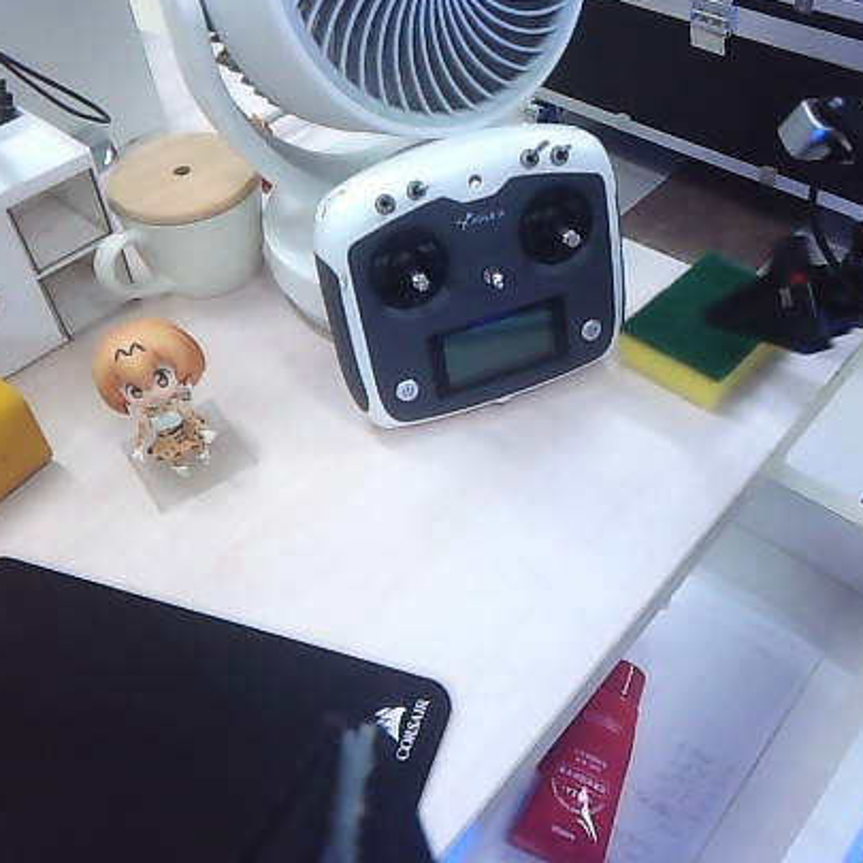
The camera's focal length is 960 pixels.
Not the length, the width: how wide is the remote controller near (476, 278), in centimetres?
17.2cm

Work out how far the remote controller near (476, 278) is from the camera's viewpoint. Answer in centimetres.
53.3cm

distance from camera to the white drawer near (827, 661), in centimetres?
61.8cm

